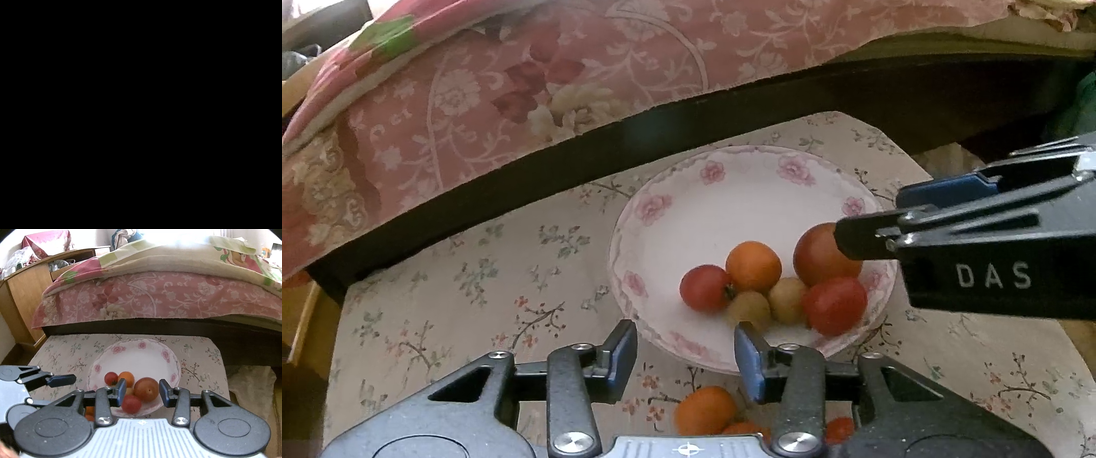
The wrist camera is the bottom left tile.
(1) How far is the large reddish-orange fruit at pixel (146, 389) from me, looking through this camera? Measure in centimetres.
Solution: about 20.2 centimetres
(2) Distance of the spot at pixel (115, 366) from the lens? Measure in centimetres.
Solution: about 28.9 centimetres
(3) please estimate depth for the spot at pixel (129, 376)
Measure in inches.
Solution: about 9.3 inches
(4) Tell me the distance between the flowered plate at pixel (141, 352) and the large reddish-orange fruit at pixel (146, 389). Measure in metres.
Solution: about 0.116 metres
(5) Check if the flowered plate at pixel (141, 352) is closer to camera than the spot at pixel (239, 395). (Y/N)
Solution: Y
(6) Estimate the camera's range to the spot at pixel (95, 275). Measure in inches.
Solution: about 11.2 inches
